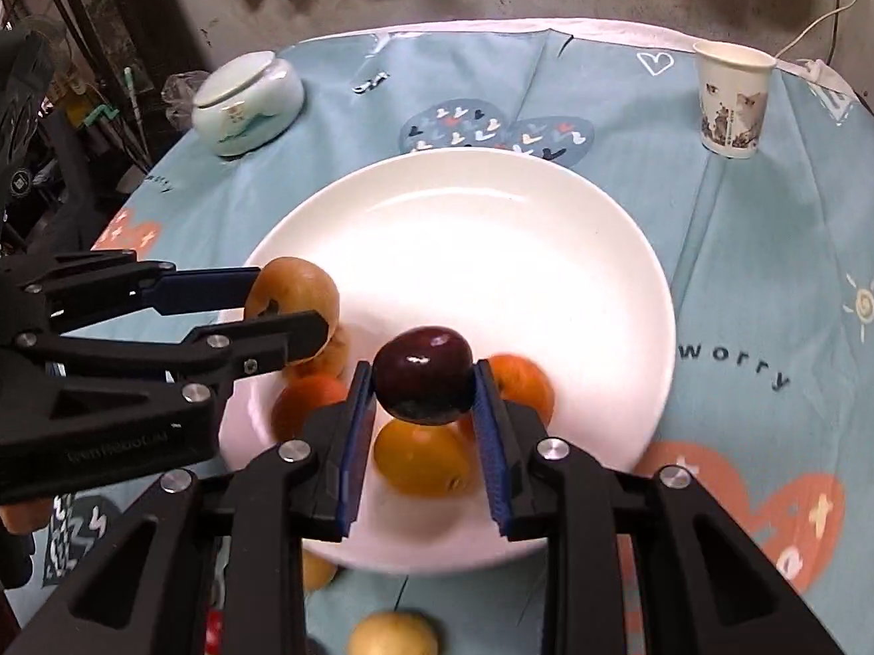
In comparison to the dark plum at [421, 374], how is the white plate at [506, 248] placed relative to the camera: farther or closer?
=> Farther.
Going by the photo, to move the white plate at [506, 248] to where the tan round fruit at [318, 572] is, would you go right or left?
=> Left.
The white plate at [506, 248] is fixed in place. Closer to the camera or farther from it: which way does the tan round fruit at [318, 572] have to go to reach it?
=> Farther.
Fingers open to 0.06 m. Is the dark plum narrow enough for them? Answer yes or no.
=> Yes.
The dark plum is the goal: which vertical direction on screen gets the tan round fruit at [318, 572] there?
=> Up.
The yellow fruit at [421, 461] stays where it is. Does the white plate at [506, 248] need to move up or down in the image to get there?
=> Down.
